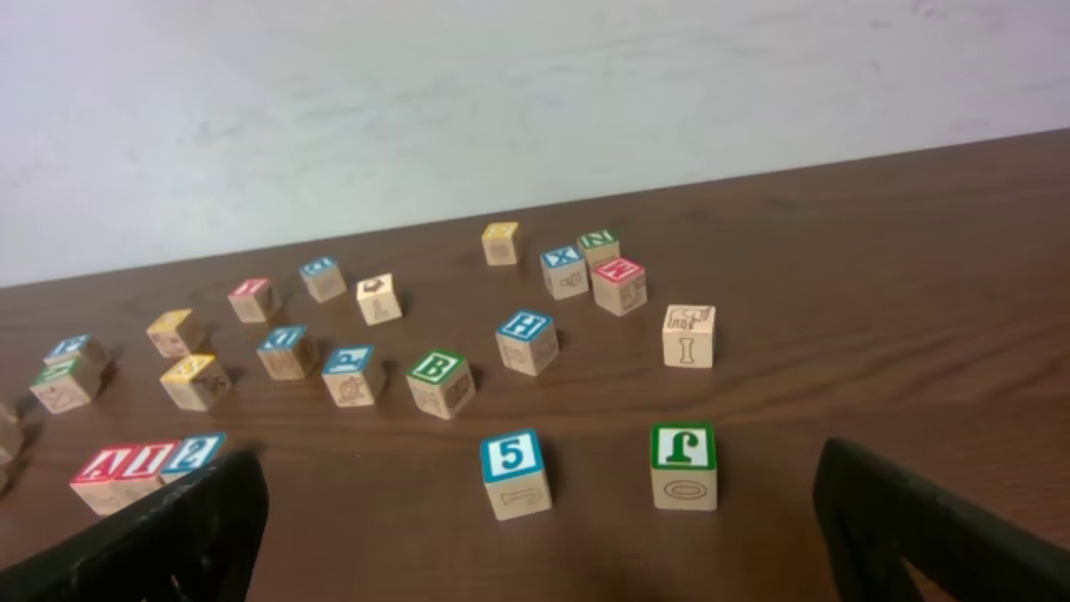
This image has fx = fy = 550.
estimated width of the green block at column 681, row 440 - 3 centimeters
